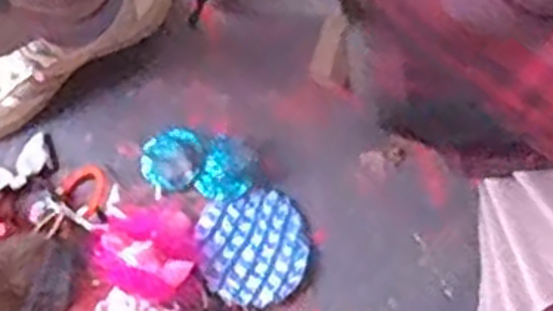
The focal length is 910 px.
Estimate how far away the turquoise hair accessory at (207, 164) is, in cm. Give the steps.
Edge pixels: (140, 155), (260, 173)
Real size ≈ 10.5 cm
Size in the image = sqrt((260 - 140)^2 + (173 - 155)^2) = 121 px
Depth = focal length * real size / size in the image = 910 * 10.5 / 121 = 79.0 cm
